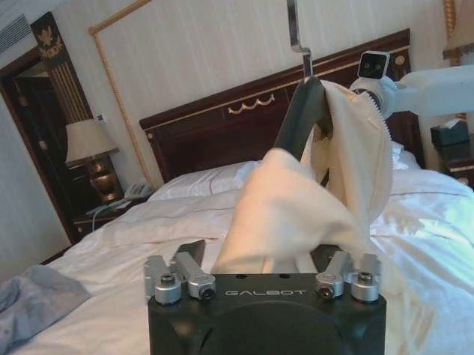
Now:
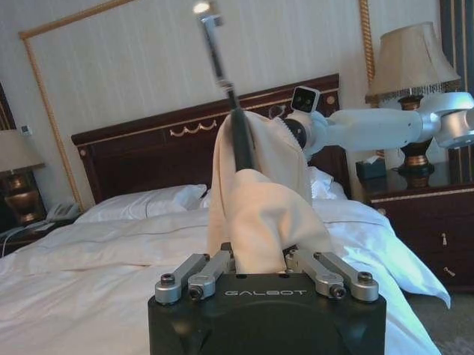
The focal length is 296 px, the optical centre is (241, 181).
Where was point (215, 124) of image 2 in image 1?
[273, 98]
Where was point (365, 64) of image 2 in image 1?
[443, 12]
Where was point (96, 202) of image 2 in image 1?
[164, 181]
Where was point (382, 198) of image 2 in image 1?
[463, 166]
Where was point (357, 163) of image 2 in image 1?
[432, 129]
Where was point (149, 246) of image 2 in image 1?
[216, 221]
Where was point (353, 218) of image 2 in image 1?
[429, 189]
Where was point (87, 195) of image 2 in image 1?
[156, 175]
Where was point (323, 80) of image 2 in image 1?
[391, 38]
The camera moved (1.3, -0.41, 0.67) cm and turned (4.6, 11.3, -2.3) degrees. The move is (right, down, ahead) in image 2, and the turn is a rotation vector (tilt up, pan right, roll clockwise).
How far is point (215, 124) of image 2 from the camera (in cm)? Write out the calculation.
Match in image 1: (273, 98)
Lens distortion: small
Without the rotation = (273, 98) rotated by (-4.6, -11.3, 2.3) degrees = (217, 124)
Shift in x = 217 - 215 = 2 px, too small to triangulate
Depth ≈ 198.1 cm
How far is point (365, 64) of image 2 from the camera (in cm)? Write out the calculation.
Match in image 1: (443, 12)
Lens distortion: small
Without the rotation = (443, 12) rotated by (-4.6, -11.3, 2.3) degrees = (366, 63)
Shift in x = 366 - 365 = 1 px, too small to triangulate
Depth ≈ 173.5 cm
